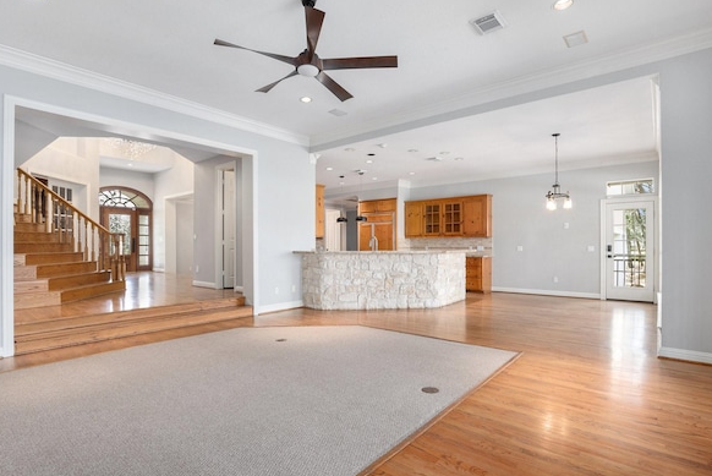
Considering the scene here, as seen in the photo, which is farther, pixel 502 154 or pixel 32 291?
pixel 502 154

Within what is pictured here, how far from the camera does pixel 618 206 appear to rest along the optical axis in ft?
25.3

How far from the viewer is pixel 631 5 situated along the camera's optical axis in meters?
3.15

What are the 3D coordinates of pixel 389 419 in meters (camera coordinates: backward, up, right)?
(-2.46, -1.15, 0.21)

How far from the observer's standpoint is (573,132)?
19.5 ft

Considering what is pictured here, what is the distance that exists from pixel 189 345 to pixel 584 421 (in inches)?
147

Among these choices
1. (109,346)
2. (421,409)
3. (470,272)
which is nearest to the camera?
(421,409)

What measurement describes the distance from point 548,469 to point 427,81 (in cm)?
397

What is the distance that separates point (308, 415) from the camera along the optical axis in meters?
2.51

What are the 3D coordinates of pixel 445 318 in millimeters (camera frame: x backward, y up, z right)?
(-5744, -1194, 1324)

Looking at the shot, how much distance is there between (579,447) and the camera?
2.12m

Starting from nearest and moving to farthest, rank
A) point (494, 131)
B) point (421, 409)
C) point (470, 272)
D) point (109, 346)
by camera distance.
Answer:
1. point (421, 409)
2. point (109, 346)
3. point (494, 131)
4. point (470, 272)

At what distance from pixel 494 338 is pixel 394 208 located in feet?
21.4

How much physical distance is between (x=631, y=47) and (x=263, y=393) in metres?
4.56

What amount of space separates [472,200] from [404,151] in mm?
3198

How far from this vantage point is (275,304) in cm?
643

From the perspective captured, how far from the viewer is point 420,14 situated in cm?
328

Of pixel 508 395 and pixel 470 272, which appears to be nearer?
pixel 508 395

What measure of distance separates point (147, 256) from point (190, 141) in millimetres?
9507

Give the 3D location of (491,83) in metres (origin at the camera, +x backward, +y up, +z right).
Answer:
(-4.65, 1.81, 1.59)

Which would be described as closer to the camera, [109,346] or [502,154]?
[109,346]

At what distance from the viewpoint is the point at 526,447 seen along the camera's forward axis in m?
2.12

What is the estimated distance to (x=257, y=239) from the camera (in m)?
6.14
